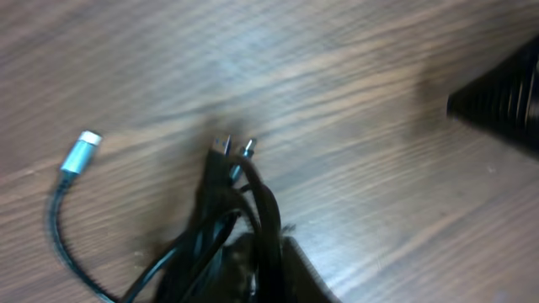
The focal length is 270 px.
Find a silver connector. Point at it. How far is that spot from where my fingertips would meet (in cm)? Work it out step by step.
Where the fingertips would meet: pixel (267, 248), depth ≈ 9.5 cm
Silver connector: pixel (82, 151), depth ≈ 17.9 cm
Ahead = object depth − fingertip depth = 17.9 − 9.5 = 8.4 cm
Right of the fingertips ≈ -12.3 cm
Down from the fingertips ≈ -3.4 cm
Total distance = √(ahead² + right² + down²) = √(8.4² + (-12.3)² + (-3.4)²) = 15.3 cm
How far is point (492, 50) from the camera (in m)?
0.213
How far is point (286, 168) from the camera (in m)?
0.202
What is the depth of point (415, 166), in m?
0.217
